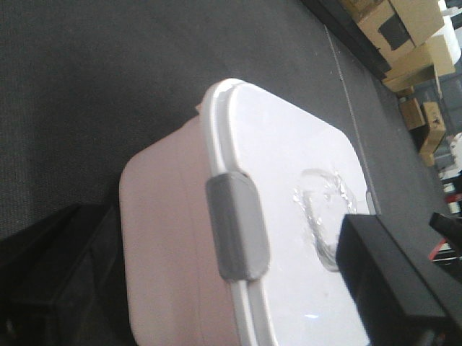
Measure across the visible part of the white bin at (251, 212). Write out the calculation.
Actual span ~ 27.0 cm
Endpoints: (121, 212), (368, 212)
Span in the image = 368 - 121 = 247 px
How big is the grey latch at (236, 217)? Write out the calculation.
Actual span ~ 6.5 cm
Endpoints: (229, 173), (247, 280)
Span in the image = sqrt((247 - 229)**2 + (280 - 173)**2) = 109 px
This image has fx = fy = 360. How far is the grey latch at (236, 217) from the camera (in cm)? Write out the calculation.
Depth = focal length * actual span / span in the image = 360 * 6.5 / 109 = 21.5 cm
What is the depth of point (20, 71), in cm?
30.2
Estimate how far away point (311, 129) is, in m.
0.363
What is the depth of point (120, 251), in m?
0.296
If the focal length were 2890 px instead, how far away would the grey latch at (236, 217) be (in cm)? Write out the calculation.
Depth = focal length * actual span / span in the image = 2890 * 6.5 / 109 = 172.3 cm
